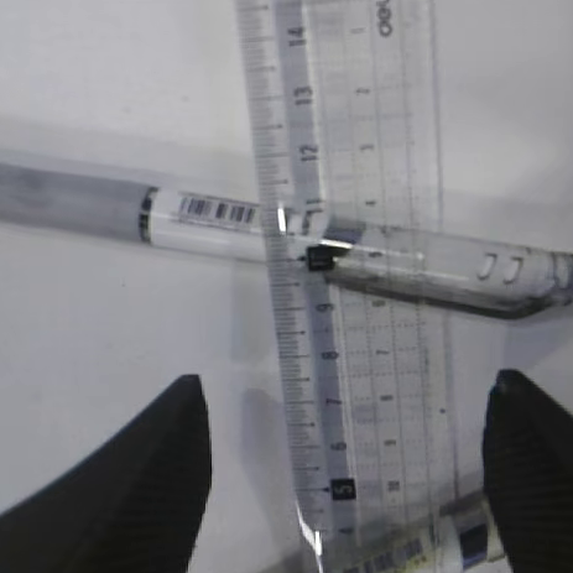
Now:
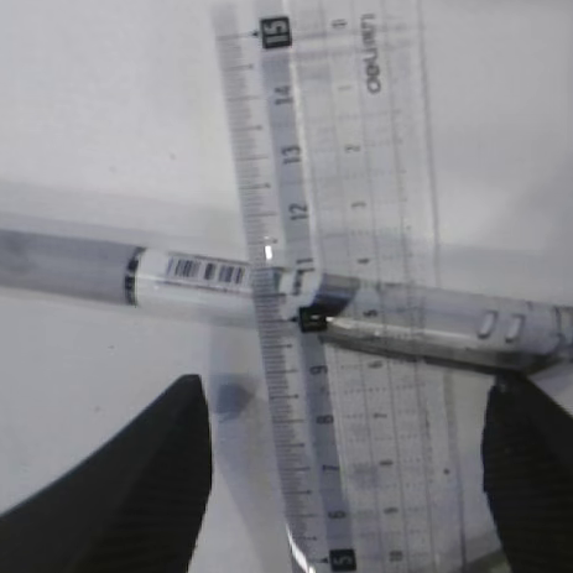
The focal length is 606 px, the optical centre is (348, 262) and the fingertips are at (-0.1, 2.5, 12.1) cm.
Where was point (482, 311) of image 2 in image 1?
[482, 253]
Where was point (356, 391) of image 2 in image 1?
[359, 328]
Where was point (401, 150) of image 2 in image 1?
[410, 94]
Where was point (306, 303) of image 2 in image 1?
[314, 244]
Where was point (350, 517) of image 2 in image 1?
[351, 449]
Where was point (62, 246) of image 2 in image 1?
[78, 185]
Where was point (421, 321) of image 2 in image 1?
[423, 262]
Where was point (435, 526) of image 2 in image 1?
[431, 460]
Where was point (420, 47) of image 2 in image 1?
out of view
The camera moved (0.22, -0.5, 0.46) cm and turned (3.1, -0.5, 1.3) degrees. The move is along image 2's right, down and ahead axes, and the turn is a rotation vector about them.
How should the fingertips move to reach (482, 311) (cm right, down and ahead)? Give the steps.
In image 1: (482, 253)
Lens distortion: small
Without the rotation = (482, 253) rotated by (-3.1, 0.5, -1.3) degrees = (488, 283)
Shift in y = 283 - 311 = -28 px
Pixels from centre = 283 - 262 = 21 px
Depth = (focal length * move down - pixels from centre * move ahead) / shift = (606 * (-0.5) - 21 * 0.46) / (-28) = (-303 - 9.66) / (-28) = -312.66 / (-28) = 11.2 cm
Right of the camera = (x - centre x) * depth / focal length = (482 - 348) * 11.2 / 606 = 2.5 cm
Down from the camera = (y - centre y) * depth / focal length = (311 - 262) * 11.2 / 606 = 0.9 cm
From the fingertips = (right, down, depth) - fingertips = (2.5, 0.9, 11.2) - (-0.1, 2.5, 12.1) = (2.6, -1.6, -0.9) cm
Between the fingers? no
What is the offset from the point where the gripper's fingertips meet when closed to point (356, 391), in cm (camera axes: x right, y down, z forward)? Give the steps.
In image 1: (359, 328)
Lens distortion: small
Without the rotation = (359, 328) rotated by (-3.1, 0.5, -1.3) degrees = (366, 361)
Shift in y = 361 - 391 = -30 px
Pixels from centre = 361 - 262 = 99 px
Depth = (focal length * move down - pixels from centre * move ahead) / shift = (606 * (-0.5) - 99 * 0.46) / (-30) = (-303 - 45.54) / (-30) = -348.54 / (-30) = 11.6 cm
Right of the camera = (x - centre x) * depth / focal length = (356 - 348) * 11.6 / 606 = 0.2 cm
Down from the camera = (y - centre y) * depth / focal length = (391 - 262) * 11.6 / 606 = 2.5 cm
From the fingertips = (right, down, depth) - fingertips = (0.2, 2.5, 11.6) - (-0.1, 2.5, 12.1) = (0.3, 0.0, -0.5) cm
Between the fingers? yes
